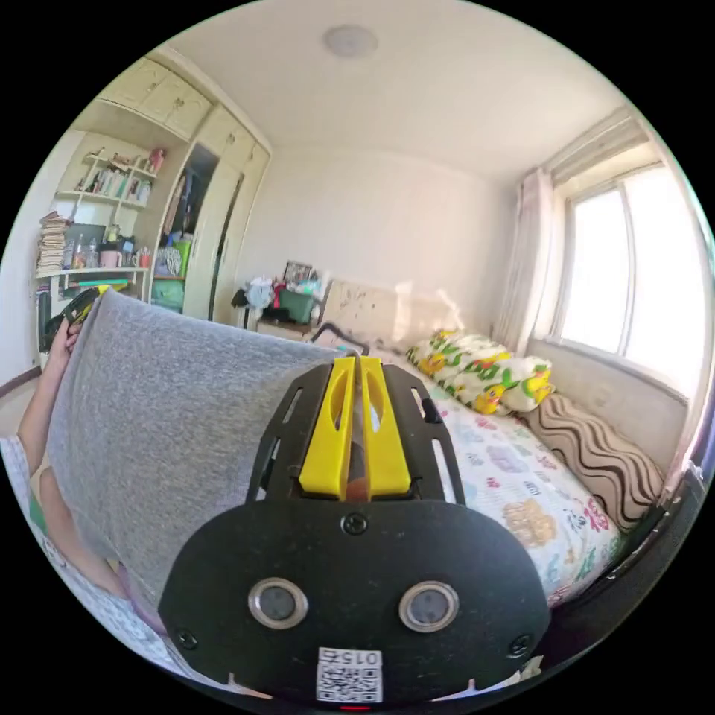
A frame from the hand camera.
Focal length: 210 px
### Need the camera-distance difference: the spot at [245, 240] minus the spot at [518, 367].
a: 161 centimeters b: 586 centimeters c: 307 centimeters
a

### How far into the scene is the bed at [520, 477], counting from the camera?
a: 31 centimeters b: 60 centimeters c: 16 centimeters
b

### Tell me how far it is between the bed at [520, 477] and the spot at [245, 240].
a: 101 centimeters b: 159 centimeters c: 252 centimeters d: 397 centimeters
d

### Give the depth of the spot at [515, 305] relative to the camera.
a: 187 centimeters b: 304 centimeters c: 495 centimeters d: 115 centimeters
a

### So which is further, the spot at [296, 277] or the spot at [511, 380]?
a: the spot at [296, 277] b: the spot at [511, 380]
a

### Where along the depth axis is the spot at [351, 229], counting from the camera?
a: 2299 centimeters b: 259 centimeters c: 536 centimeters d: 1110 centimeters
b

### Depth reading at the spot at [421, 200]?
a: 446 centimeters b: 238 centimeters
b

